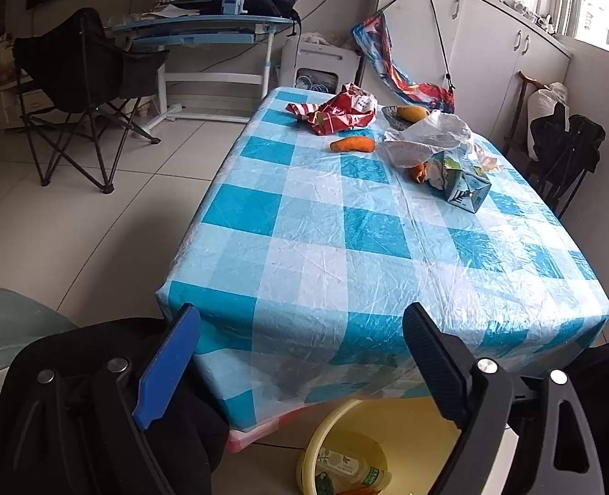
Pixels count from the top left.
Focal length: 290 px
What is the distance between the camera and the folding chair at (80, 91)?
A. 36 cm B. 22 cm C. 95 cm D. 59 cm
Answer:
D.
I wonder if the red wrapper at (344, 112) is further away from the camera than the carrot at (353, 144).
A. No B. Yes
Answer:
B.
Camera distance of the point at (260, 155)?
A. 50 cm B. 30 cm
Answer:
B.
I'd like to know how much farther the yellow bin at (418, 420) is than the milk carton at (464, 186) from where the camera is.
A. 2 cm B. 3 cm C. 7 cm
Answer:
C.
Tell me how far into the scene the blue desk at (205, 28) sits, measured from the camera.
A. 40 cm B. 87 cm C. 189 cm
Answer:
B.
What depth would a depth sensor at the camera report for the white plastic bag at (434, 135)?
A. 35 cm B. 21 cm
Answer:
A.
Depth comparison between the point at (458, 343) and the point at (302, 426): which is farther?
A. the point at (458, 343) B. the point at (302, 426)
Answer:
B.
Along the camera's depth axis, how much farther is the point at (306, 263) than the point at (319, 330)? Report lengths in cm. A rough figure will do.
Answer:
3 cm
